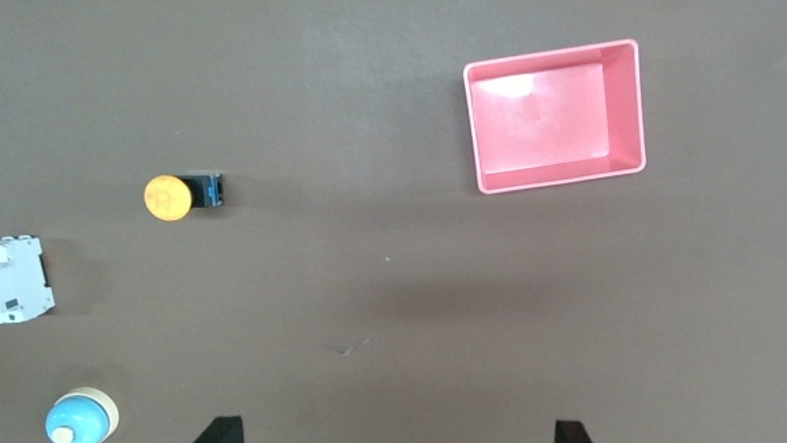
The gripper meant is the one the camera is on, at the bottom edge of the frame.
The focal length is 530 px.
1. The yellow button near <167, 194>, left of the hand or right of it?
left
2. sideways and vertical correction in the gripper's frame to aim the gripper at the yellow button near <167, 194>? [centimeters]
left by 21.6 centimeters, then up by 6.6 centimeters
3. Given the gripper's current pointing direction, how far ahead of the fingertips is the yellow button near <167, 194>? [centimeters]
around 29.2 centimeters
